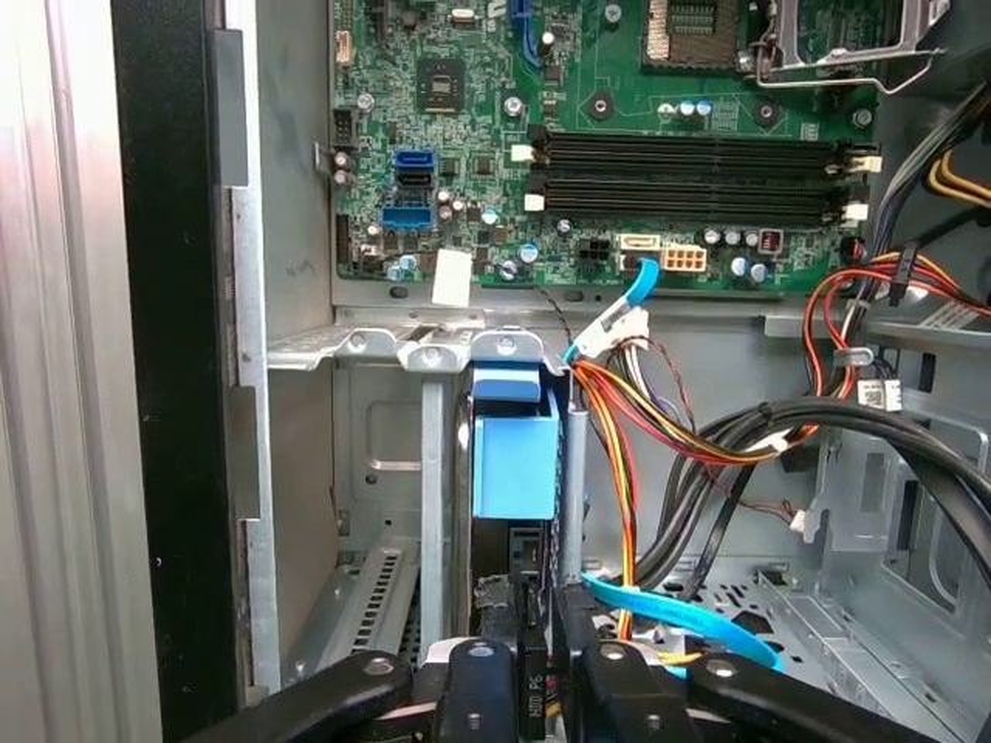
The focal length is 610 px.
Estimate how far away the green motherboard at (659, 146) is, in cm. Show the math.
Physical size ≈ 23.3 cm
Edge pixels: (333, 146), (860, 146)
Size in pixels = 860 - 333 = 527 px
Depth = focal length · physical size / size in pixels = 610 · 23.3 / 527 = 27.0 cm
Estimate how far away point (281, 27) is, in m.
0.215
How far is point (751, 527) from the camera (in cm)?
32.2
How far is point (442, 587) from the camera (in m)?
0.165
